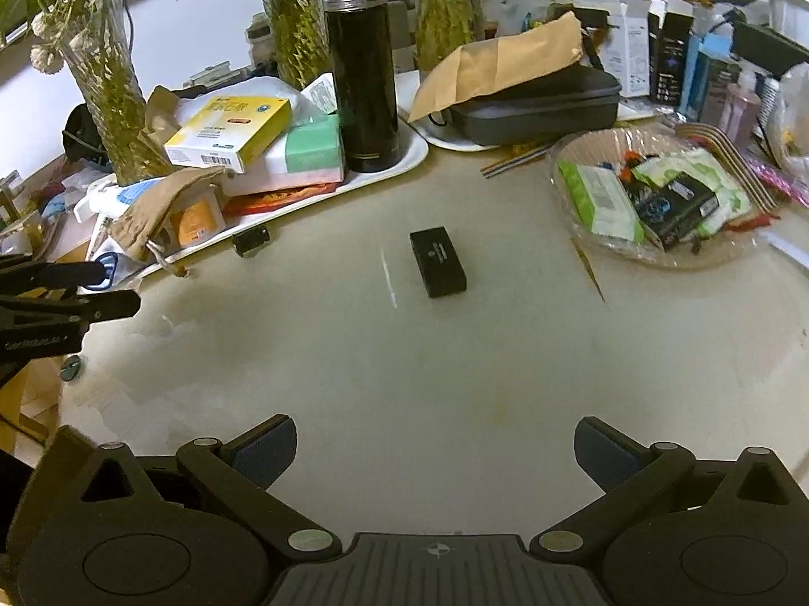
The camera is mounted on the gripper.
In image coordinates, must the white tray at [412, 158] move up or down to reach the flat black box at [438, 262]?
(1) down (2) up
1
Left or right: which way does the flat black box at [438, 262] travel to reach the yellow box at [229, 132] in this shot?
(1) left (2) right
1
Given that the white tray at [412, 158] won't move, must the yellow box at [229, 132] go left or right to reach it?
(1) right (2) left
1
Is a gripper opening of 50 millimetres too small to fit around the flat black box at [438, 262]?
(1) Yes (2) No
2
If the yellow box at [229, 132] stays put, which way does the brown envelope go to reach it, right or left?
(1) right (2) left
2
